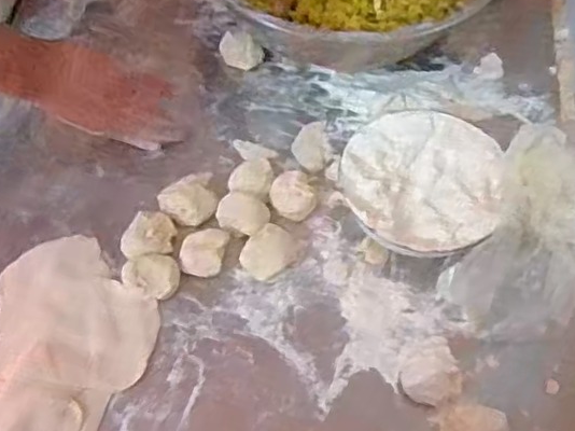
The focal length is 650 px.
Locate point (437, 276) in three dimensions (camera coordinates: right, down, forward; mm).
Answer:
(155, 65, 686)

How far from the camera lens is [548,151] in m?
0.661

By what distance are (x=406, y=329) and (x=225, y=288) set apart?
0.190 m

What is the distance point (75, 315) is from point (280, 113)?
1.160 feet

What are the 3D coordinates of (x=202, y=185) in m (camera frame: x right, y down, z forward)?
(-0.096, -0.032, 0.737)

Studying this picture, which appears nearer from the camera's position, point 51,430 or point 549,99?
point 51,430

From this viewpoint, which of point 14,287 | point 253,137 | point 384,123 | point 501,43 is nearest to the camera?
point 14,287

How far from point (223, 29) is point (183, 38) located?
0.052m

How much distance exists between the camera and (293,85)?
84.3 centimetres

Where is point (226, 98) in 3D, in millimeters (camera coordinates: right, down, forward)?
(-77, -141, 826)

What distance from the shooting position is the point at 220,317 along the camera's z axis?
0.660 m

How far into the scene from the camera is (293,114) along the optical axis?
0.824 metres

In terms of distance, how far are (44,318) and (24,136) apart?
0.713ft

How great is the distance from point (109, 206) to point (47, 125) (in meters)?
0.116

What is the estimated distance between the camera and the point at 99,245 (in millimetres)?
697

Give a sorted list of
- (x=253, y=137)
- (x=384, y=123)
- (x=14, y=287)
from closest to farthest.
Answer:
(x=14, y=287) → (x=384, y=123) → (x=253, y=137)

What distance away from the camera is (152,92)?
80.5cm

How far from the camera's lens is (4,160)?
713mm

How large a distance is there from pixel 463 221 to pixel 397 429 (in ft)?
0.723

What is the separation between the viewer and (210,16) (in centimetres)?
87.1

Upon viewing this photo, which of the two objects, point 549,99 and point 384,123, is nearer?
point 384,123

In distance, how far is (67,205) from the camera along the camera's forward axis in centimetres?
71.8

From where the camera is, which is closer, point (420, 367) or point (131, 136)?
point (420, 367)
